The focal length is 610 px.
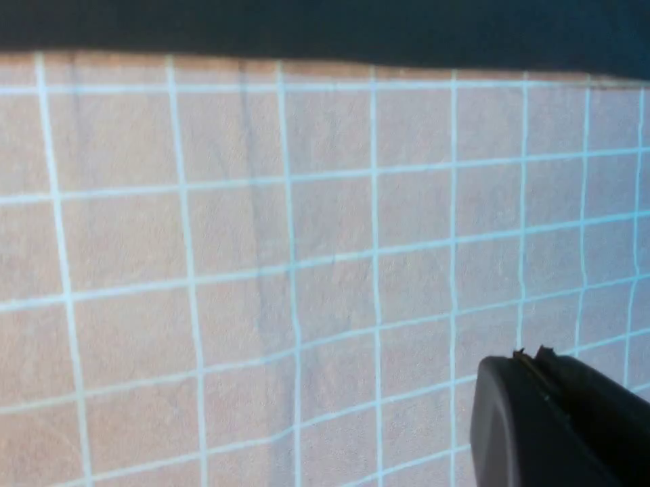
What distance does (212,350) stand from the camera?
265mm

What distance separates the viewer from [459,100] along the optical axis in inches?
12.34

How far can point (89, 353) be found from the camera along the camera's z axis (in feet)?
0.79

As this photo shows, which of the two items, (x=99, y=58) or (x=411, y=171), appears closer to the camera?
(x=99, y=58)

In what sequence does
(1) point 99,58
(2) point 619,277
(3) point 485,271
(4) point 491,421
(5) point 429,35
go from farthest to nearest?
(2) point 619,277, (3) point 485,271, (5) point 429,35, (1) point 99,58, (4) point 491,421

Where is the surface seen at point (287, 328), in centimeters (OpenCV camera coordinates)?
(-1.7, 3.9, 28.2)

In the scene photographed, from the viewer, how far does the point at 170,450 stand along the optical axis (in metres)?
0.26

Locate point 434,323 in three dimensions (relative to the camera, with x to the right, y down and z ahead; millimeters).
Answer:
(57, 42, 325)

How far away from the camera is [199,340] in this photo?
0.856ft

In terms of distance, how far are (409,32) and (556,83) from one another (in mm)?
102

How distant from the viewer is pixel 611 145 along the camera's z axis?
1.221 ft

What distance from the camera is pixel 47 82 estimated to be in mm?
220

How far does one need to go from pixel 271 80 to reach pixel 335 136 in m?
0.04

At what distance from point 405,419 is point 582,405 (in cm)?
23.5

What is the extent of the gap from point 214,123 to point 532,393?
186 mm

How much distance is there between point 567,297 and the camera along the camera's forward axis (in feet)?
1.22

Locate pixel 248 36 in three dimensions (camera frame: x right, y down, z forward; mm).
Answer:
(-32, -86, 253)

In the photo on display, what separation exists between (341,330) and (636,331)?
222 mm

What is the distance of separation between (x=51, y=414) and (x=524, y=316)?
0.833ft

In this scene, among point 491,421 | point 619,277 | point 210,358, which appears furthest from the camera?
point 619,277

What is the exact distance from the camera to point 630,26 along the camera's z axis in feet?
1.19

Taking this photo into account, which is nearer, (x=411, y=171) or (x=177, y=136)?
(x=177, y=136)

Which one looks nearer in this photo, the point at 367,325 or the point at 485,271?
the point at 367,325
